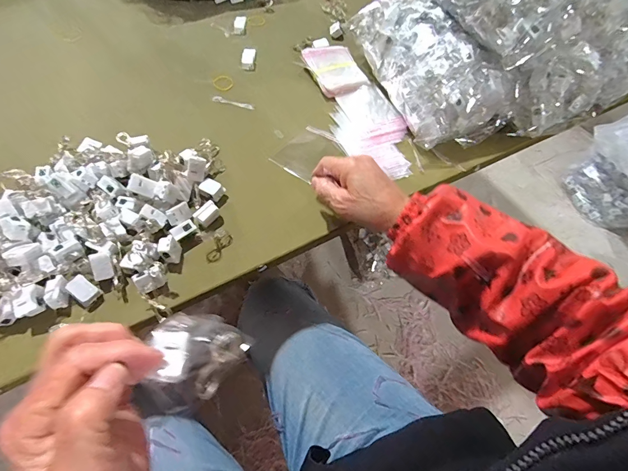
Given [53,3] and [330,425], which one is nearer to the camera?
[330,425]

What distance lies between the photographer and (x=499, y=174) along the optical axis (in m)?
1.227

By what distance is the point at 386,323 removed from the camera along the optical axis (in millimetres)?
914

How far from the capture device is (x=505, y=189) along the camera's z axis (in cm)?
119.8

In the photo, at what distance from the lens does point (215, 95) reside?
52.5 centimetres

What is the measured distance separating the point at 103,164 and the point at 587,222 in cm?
135.7

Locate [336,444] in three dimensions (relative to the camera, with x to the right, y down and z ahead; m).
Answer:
(0.025, 0.228, 0.379)

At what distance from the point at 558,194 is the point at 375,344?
2.838ft

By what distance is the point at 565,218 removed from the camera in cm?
115.2

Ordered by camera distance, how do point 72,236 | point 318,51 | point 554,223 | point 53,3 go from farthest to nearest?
point 554,223, point 53,3, point 318,51, point 72,236

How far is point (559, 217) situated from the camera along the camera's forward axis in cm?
115.3

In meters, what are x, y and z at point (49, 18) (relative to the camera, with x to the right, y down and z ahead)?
(-0.475, -0.388, 0.624)

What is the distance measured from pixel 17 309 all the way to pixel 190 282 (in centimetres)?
14.8

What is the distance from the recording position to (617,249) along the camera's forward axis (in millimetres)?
1098

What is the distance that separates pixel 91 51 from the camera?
56.3cm

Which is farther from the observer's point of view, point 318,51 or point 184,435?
point 318,51

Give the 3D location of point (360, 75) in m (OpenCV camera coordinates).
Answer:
(0.073, -0.250, 0.546)

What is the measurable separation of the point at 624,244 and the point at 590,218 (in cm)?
11.8

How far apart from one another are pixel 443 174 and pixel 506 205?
84.8cm

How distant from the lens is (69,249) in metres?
0.352

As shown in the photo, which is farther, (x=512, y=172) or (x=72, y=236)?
(x=512, y=172)

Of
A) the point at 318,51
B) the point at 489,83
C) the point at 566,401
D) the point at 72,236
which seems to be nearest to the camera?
the point at 566,401

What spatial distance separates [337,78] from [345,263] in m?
0.571
